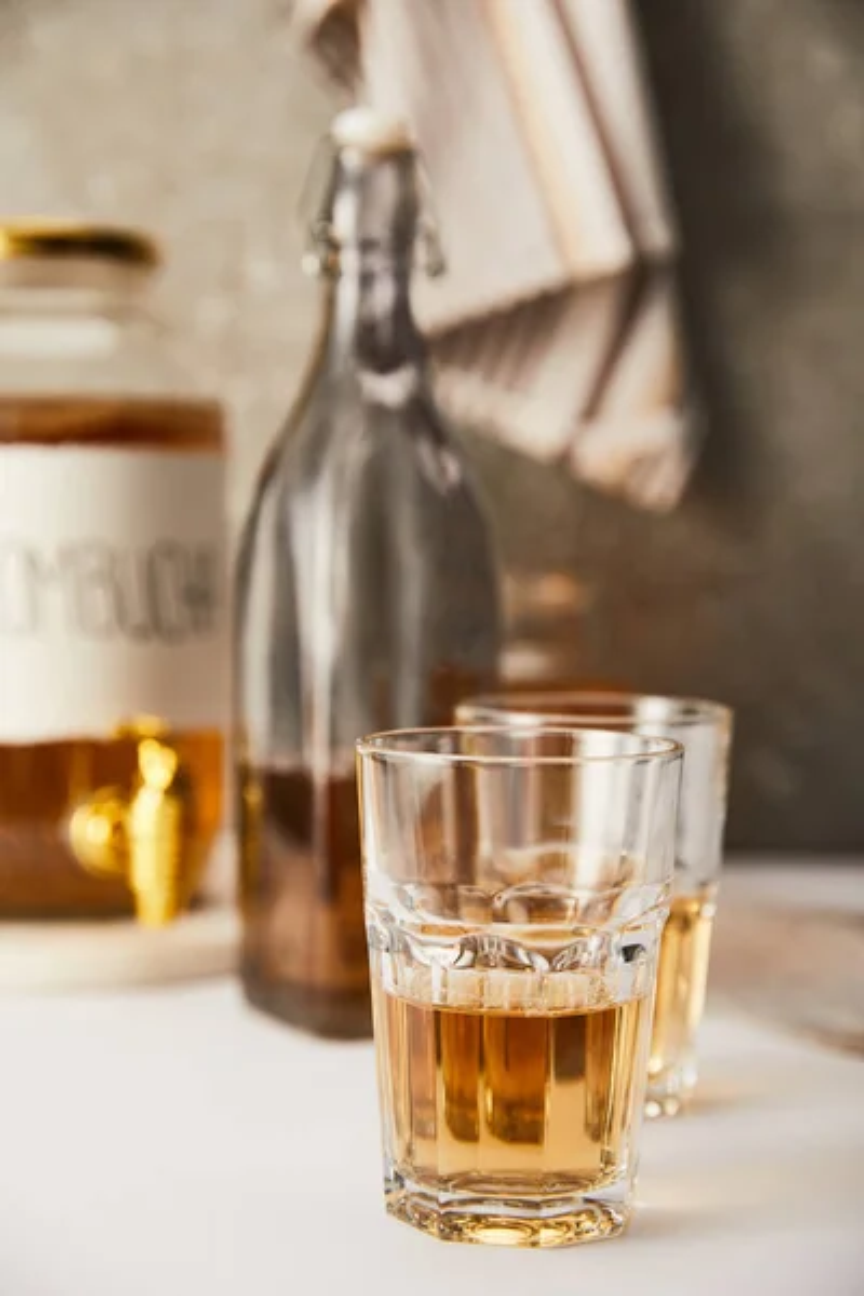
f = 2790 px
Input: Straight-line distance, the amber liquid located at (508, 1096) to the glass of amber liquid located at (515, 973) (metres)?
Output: 0.032 metres
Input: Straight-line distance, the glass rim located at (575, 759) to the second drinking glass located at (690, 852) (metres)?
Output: 0.123 metres
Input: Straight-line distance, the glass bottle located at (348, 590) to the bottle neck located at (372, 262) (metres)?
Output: 0.109 metres
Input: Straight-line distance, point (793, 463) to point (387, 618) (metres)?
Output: 0.340 metres
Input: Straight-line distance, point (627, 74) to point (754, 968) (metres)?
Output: 0.367 metres
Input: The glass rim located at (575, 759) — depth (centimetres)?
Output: 71.6 centimetres
